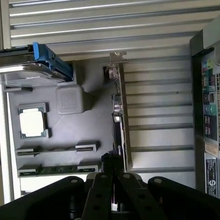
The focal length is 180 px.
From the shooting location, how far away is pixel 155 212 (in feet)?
0.240

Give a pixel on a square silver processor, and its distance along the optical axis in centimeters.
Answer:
(32, 123), 31.0 centimeters

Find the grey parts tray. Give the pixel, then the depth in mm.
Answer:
(88, 133), 321 mm

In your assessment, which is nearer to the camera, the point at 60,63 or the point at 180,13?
the point at 60,63

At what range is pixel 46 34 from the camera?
0.329 metres

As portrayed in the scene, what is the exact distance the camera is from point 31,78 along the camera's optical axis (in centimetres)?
22.1

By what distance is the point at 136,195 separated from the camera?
8.8cm

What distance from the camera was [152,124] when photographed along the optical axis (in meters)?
0.328

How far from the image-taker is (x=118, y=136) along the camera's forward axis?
9.73 inches

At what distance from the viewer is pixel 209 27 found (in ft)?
0.828

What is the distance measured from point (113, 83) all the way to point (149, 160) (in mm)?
153

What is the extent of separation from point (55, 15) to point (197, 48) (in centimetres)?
25.3

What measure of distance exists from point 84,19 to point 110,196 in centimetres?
32.0

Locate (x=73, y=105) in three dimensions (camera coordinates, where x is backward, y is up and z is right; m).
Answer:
(-0.183, 0.005, -0.037)

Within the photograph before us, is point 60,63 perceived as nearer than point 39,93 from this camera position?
Yes

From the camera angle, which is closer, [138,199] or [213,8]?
[138,199]

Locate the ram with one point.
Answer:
[59,170]

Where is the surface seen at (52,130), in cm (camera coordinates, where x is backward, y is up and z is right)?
(-32.3, -3.8, -10.5)

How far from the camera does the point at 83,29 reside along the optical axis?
326 mm

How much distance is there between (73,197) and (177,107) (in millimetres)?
272
